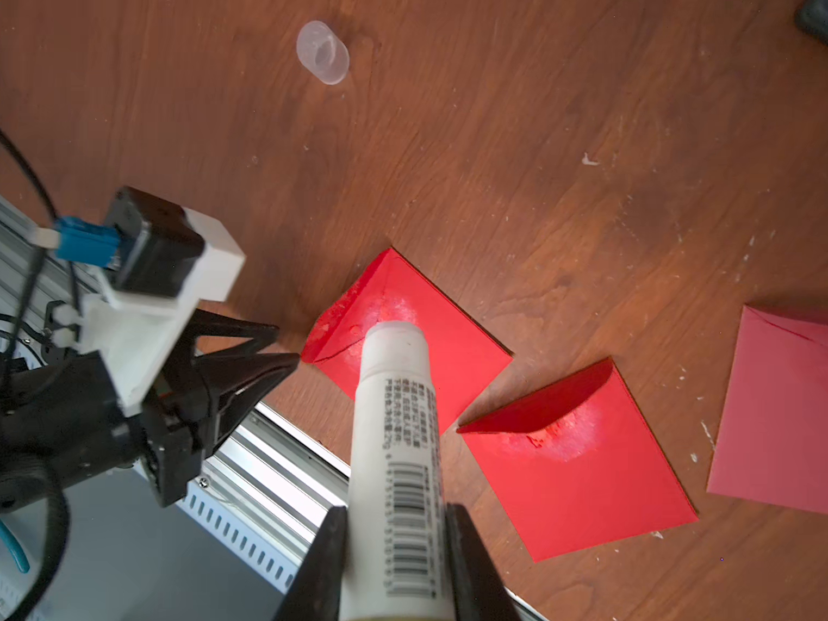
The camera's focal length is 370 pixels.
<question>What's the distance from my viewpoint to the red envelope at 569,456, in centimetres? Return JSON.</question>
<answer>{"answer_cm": 24.7}</answer>
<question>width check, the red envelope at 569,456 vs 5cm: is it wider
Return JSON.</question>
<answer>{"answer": true}</answer>
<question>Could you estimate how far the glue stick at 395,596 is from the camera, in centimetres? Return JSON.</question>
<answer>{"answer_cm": 6.5}</answer>
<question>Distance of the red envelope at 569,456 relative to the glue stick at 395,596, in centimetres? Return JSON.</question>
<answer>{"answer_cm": 21.9}</answer>
